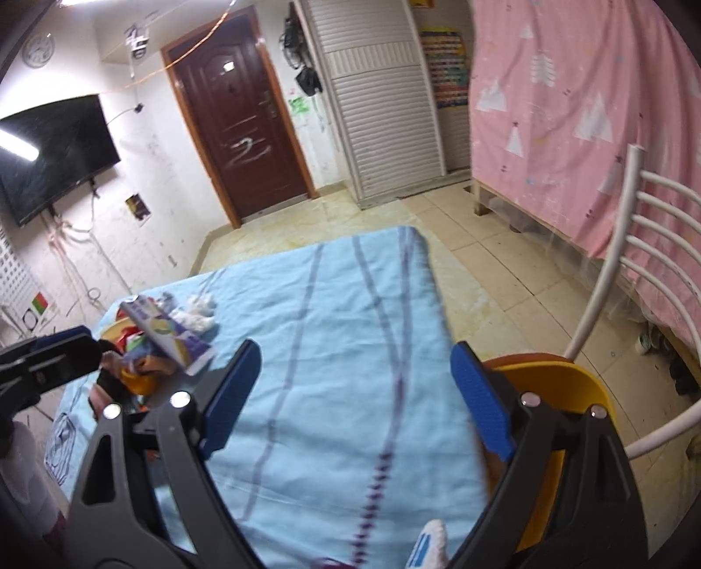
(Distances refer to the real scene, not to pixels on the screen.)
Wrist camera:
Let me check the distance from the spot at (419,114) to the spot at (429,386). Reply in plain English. I'd say 203 cm.
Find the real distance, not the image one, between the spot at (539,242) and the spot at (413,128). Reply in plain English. ~121 cm
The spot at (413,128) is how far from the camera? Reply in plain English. Around 176 cm.
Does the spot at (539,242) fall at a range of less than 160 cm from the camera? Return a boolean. True
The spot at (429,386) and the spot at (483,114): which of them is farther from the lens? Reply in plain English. The spot at (483,114), I'd say.
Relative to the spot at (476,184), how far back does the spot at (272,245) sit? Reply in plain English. Around 51 cm deeper.
